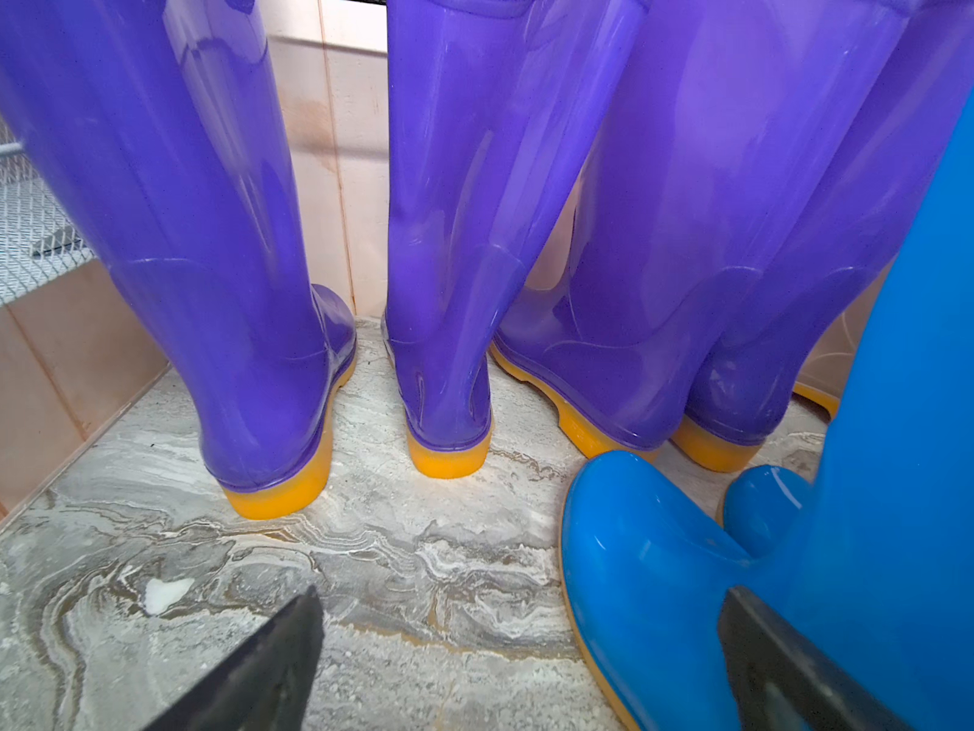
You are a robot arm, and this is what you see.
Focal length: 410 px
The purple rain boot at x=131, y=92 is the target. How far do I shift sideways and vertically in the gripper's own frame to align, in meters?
The gripper should go 0.12 meters to the left and 0.10 meters up.
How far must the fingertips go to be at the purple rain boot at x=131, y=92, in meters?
The gap is 0.18 meters.
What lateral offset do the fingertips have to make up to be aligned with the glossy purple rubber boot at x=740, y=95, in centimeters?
That's 10 centimeters to the right.
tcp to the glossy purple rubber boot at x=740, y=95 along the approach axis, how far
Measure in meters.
Looks like 0.15 meters.
